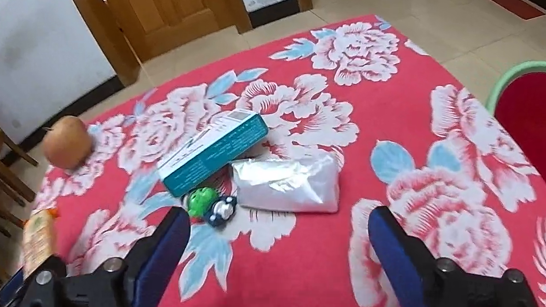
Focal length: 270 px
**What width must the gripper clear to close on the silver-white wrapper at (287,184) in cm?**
3.5 cm

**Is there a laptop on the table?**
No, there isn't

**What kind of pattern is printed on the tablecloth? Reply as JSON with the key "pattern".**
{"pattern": "floral"}

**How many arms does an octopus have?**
Eight

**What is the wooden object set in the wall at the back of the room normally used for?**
Entering or leaving a room

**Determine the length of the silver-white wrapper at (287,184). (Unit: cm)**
6.7 cm

